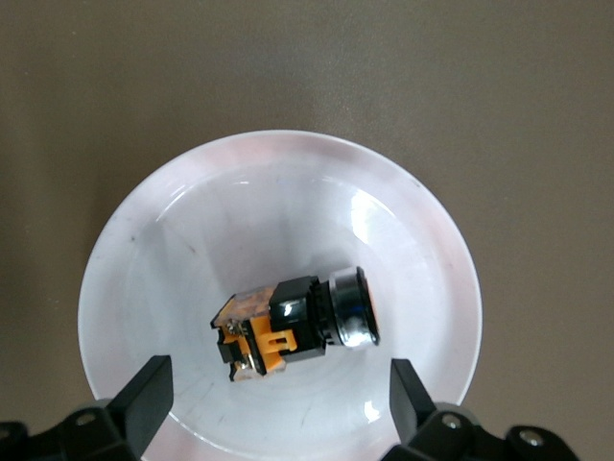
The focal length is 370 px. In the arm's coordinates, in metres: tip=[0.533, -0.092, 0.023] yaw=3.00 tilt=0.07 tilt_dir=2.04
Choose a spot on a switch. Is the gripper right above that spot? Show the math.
Switch: pixel (293, 325)
Going straight down, the gripper lands at: (284, 367)
Error right in the image ≈ 0.003 m
Error up in the image ≈ 0.026 m
Image right, in the arm's axes = (cos(yaw), sin(yaw)) = (cos(3.00), sin(3.00)) = (-0.990, 0.141)
Image up, in the arm's axes = (-sin(yaw), cos(yaw)) = (-0.141, -0.990)
Move = error right × image right + error up × image up = 0.003 × (-0.990, 0.141) + 0.026 × (-0.141, -0.990) = (-0.007, -0.025) m
New position = tip + move = (0.533, -0.092) + (-0.007, -0.025) = (0.526, -0.117) m
Distance to move = √((-0.007)² + (-0.025)²) = 0.026 m
Lined up (within 0.02 m)? 0.026 ≥ 0.02, so no
